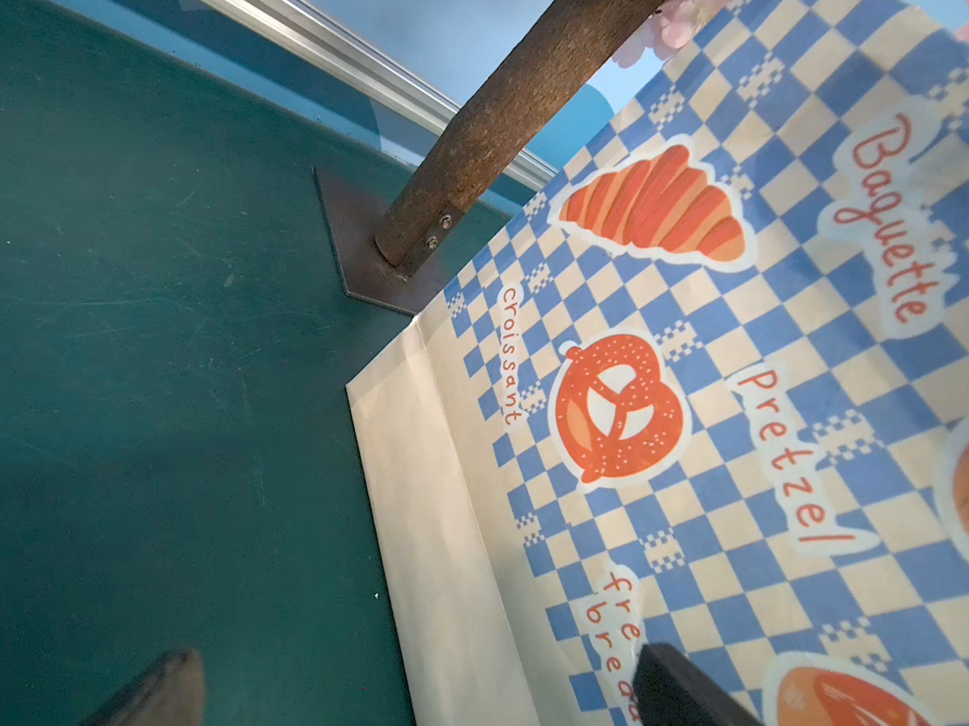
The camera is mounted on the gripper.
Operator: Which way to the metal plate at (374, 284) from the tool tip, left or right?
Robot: left
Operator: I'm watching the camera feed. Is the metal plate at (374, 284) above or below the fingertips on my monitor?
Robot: above
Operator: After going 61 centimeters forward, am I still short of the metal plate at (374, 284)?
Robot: no
